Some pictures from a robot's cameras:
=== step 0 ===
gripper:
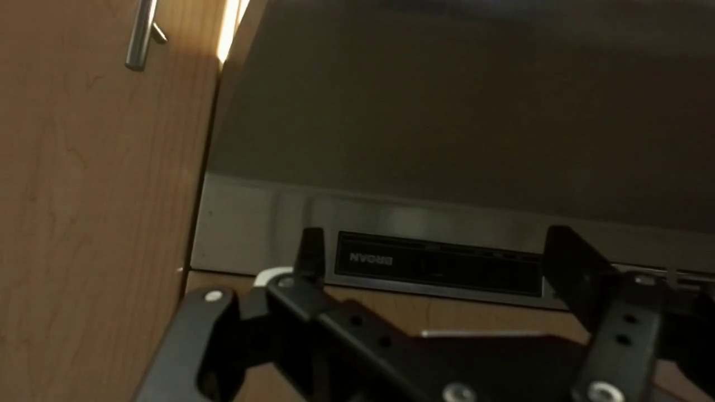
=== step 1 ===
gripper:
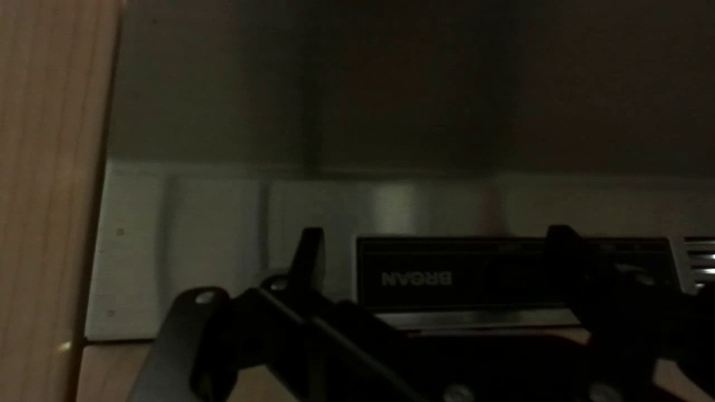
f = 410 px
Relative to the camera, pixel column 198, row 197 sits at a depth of 160 millimeters.
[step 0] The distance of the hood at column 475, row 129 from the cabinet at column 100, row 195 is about 250 millimeters.
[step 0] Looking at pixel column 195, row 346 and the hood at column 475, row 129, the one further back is the hood at column 475, row 129.
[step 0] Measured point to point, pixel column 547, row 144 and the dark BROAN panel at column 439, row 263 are 107 millimeters apart.
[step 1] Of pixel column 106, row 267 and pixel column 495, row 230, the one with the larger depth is pixel column 495, row 230.
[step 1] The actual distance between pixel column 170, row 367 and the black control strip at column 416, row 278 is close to 103 millimeters.
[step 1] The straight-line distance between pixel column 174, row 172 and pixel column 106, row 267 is 42 millimeters.
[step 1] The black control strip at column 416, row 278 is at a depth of 166 millimeters.
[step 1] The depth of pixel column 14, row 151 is 157 millimeters.
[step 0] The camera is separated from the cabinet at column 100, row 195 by 281 millimeters.
